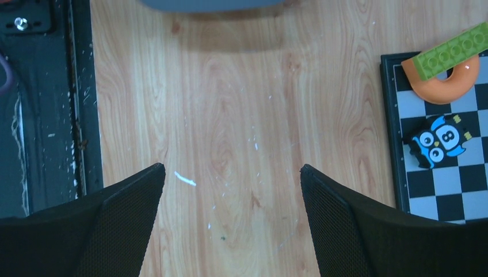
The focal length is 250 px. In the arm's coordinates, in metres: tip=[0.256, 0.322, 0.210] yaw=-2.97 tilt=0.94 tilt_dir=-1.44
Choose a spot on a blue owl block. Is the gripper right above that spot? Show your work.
Blue owl block: at (440, 141)
Where the gripper would land: (229, 160)
Error right in the image ≈ 0.264 m
Error up in the image ≈ 0.024 m
Image right, in the arm's axes = (cos(yaw), sin(yaw)) = (cos(-2.97), sin(-2.97)) = (-0.985, -0.171)
Image up, in the arm's axes = (-sin(yaw), cos(yaw)) = (0.171, -0.985)
Move = error right × image right + error up × image up = 0.264 × (-0.985, -0.171) + 0.024 × (0.171, -0.985) = (-0.256, -0.069) m
Target = tip + move = (0.256, 0.322) + (-0.256, -0.069) = (0.000, 0.253) m
Length of the move = √((-0.256)² + (-0.069)²) = 0.265 m
Lined up (within 0.02 m)? 0.265 ≥ 0.02, so no
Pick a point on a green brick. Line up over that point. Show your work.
Green brick: at (454, 49)
Where the gripper would land: (229, 160)
Error right in the image ≈ 0.277 m
Error up in the image ≈ 0.138 m
Image right, in the arm's axes = (cos(yaw), sin(yaw)) = (cos(-2.97), sin(-2.97)) = (-0.985, -0.171)
Image up, in the arm's axes = (-sin(yaw), cos(yaw)) = (0.171, -0.985)
Move = error right × image right + error up × image up = 0.277 × (-0.985, -0.171) + 0.138 × (0.171, -0.985) = (-0.249, -0.183) m
Target = tip + move = (0.256, 0.322) + (-0.249, -0.183) = (0.007, 0.139) m
Length of the move = √((-0.249)² + (-0.183)²) = 0.309 m
Lined up before moving (within 0.02 m)? 0.309 ≥ 0.02, so no
